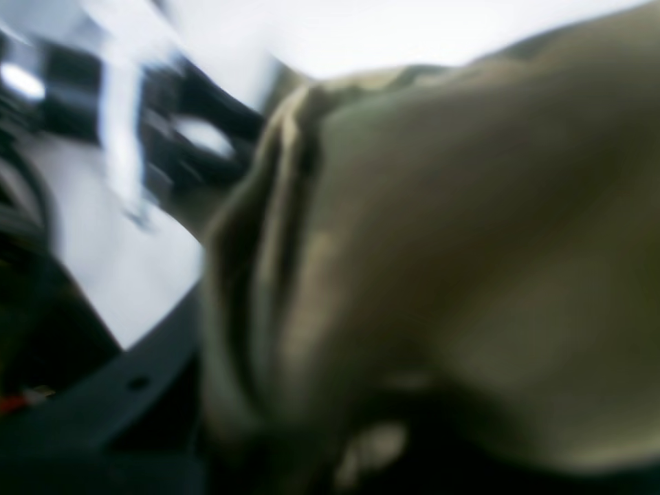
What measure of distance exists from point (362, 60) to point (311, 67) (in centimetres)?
4.5

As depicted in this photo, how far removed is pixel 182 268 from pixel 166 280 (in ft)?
0.064

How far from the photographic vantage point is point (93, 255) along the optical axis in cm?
36.3

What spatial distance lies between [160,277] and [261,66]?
0.211 m

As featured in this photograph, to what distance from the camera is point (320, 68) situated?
316 mm

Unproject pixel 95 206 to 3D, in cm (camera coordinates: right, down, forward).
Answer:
(-24.7, -4.3, 38.2)

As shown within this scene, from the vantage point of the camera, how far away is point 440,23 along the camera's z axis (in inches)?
11.16

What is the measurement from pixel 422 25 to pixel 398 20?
0.021 metres

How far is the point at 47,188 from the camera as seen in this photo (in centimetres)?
42.6

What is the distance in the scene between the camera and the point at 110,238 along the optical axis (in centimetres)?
36.0

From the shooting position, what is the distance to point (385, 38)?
0.981 ft

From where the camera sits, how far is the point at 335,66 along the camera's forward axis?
0.310 m

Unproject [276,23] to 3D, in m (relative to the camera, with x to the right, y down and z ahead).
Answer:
(-0.051, -0.210, 0.351)

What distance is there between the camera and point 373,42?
0.302 meters

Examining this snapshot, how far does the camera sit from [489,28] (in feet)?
0.877

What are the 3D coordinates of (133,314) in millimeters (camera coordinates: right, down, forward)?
(-175, 59, 324)
